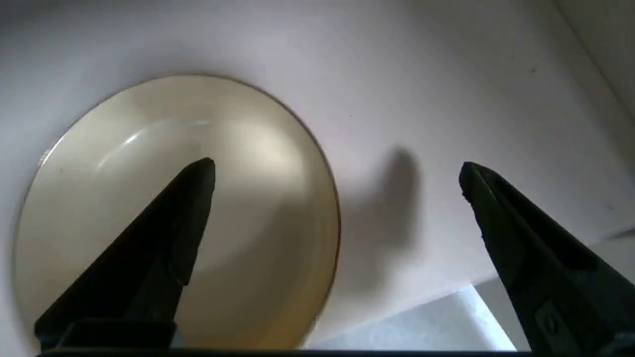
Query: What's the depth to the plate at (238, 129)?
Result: 0.163 m.
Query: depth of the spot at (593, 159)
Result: 0.159 m.
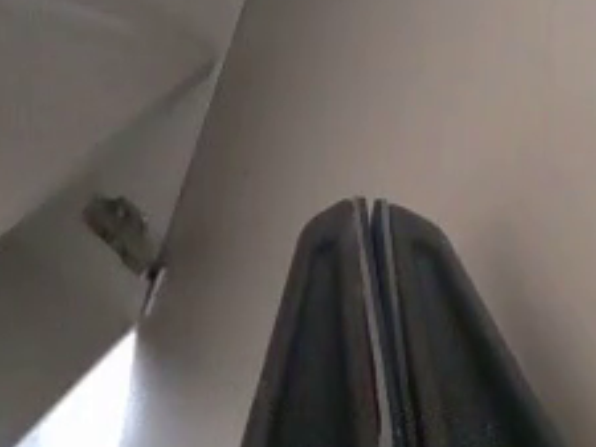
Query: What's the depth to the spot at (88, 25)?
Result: 0.478 m.
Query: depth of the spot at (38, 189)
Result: 0.399 m.
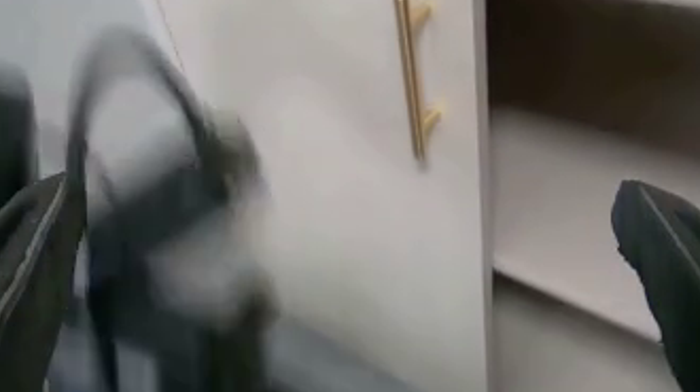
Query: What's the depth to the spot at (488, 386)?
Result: 0.815 m.
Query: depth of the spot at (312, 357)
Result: 1.113 m.
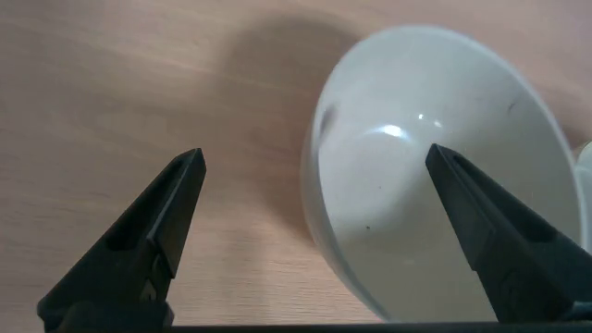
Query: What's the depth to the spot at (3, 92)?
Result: 0.135 m.
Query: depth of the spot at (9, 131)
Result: 0.133 m.
